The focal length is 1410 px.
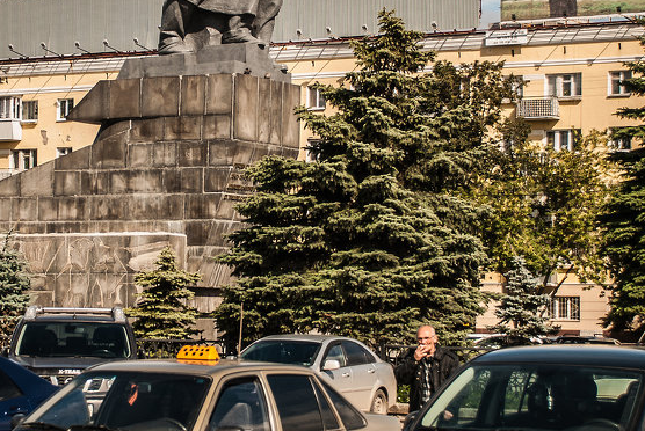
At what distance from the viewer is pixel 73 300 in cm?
2307

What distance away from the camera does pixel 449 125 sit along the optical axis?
85.2ft

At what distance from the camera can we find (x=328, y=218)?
72.3 feet

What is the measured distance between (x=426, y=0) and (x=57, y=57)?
17.7 metres

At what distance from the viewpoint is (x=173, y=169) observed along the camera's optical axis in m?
24.4

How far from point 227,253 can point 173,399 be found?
13.8m

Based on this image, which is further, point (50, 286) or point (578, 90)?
point (578, 90)

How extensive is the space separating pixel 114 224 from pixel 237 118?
283 cm

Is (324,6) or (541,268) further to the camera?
(324,6)

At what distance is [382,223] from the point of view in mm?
21638

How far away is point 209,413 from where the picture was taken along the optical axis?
28.3 feet

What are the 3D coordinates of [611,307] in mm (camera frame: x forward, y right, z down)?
(29744, 5923, 1889)

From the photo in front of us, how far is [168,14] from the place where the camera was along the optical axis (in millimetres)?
25721

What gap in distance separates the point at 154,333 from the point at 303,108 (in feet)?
19.1

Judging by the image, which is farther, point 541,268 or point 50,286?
point 541,268

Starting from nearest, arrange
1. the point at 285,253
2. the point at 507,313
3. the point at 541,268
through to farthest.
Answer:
the point at 285,253, the point at 507,313, the point at 541,268

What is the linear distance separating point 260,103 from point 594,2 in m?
35.3

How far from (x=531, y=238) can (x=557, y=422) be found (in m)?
39.6

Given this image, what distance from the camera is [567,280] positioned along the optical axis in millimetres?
56804

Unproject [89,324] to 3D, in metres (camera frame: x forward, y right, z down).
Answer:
(16.18, -2.69, 1.27)

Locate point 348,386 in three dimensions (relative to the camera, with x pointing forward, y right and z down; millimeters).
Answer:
(17535, 314, 2107)

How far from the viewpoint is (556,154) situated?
160 feet

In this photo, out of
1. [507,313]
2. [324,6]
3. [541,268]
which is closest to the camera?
[507,313]
